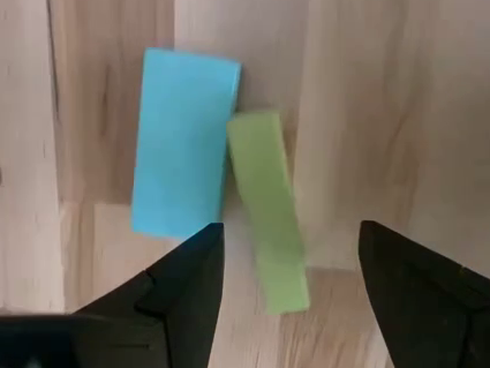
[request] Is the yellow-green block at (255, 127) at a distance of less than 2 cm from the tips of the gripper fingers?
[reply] No
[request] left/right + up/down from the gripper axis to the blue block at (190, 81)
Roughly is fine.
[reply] 3 cm left and 4 cm up
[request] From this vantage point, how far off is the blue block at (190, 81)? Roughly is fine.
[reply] 12 cm
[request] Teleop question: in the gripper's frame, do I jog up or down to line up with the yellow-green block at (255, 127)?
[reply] Up
